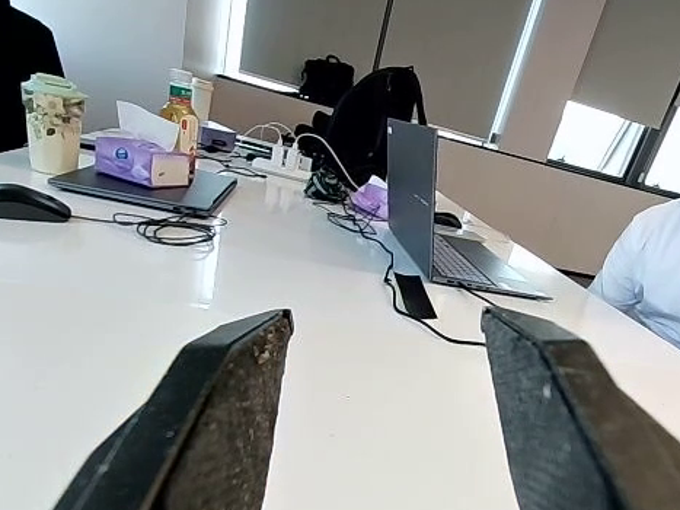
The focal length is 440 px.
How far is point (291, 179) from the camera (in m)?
1.249
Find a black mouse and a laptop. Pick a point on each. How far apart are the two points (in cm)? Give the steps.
Black mouse: at (9, 201), depth ≈ 53.7 cm
Laptop: at (414, 228), depth ≈ 77.3 cm
Difference across the image ≈ 51.1 cm
Depth difference = 77.3 - 53.7 = 23.6 cm
Straight-line distance = √(difference across the image² + depth difference²) = √(51.1² + 23.6²) = 56.3 cm
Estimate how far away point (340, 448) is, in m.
0.321
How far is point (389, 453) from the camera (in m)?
0.329
